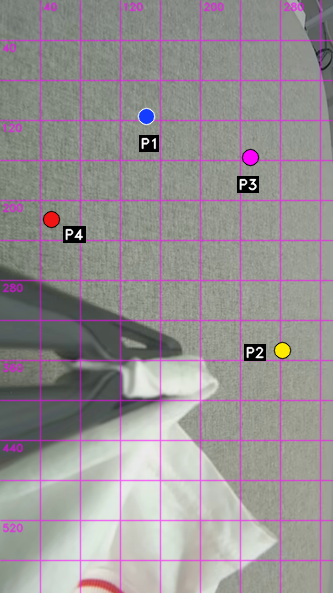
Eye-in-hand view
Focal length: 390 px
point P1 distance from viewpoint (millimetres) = 226
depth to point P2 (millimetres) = 298
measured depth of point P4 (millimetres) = 181
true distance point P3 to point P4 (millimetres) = 171
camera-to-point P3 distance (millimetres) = 290
